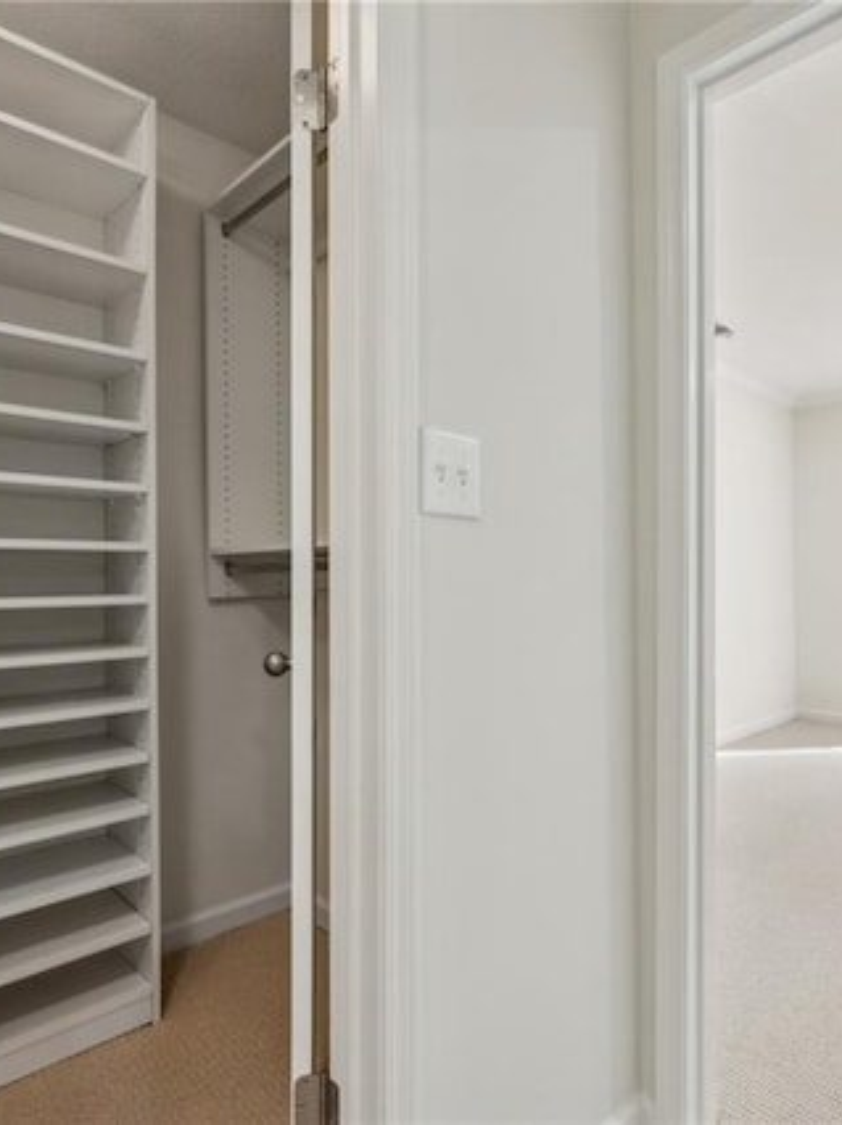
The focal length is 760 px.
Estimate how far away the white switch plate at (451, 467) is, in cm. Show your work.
Edges: (451, 432), (451, 518)
Real size ≈ 12.9 cm
Size in pixels = 518 - 432 = 86 px
Depth = focal length × real size / size in pixels = 760 × 12.9 / 86 = 114.0 cm
